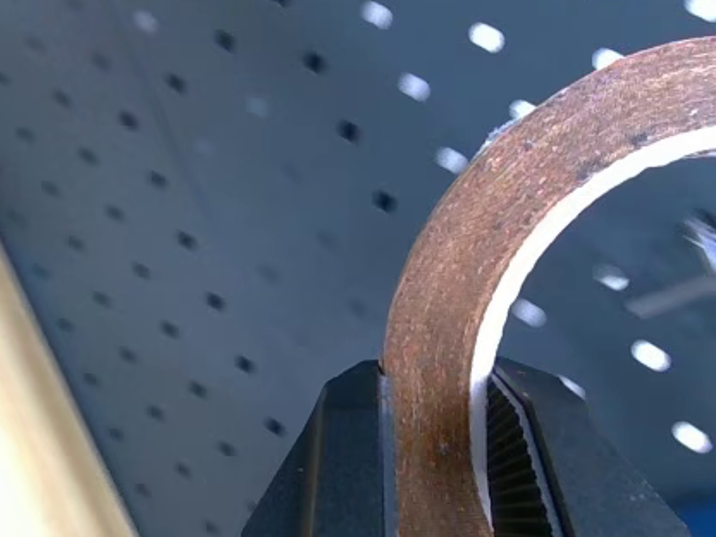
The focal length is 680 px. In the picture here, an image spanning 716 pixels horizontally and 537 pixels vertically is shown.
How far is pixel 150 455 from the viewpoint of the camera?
0.26 metres

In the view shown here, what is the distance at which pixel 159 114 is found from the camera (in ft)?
0.74

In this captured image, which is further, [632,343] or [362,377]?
[632,343]

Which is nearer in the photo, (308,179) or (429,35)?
(429,35)

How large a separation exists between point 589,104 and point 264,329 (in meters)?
0.15

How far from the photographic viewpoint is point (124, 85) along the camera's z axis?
0.23 meters

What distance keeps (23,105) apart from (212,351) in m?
0.12

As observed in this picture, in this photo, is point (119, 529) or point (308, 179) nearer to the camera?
point (308, 179)

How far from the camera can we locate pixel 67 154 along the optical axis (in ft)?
0.83

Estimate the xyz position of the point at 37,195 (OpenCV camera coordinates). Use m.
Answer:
(-0.124, -0.028, 0.262)

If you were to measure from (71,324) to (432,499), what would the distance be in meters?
0.21

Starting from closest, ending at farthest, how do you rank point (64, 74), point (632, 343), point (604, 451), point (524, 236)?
point (604, 451) → point (524, 236) → point (632, 343) → point (64, 74)

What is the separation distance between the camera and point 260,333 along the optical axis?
0.23 meters

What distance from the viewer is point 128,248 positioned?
24.6 centimetres

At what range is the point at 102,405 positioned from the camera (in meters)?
0.27

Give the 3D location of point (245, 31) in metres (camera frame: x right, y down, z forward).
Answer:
(-0.033, -0.070, 0.205)

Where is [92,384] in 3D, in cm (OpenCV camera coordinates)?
(-10.5, 4.6, 26.5)

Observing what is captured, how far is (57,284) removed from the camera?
0.26m

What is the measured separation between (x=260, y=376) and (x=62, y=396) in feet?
0.32

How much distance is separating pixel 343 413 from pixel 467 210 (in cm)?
3.6

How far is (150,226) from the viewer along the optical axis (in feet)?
0.78

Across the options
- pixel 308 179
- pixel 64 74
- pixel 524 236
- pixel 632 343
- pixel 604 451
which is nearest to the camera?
pixel 604 451

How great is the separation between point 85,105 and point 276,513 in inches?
8.42
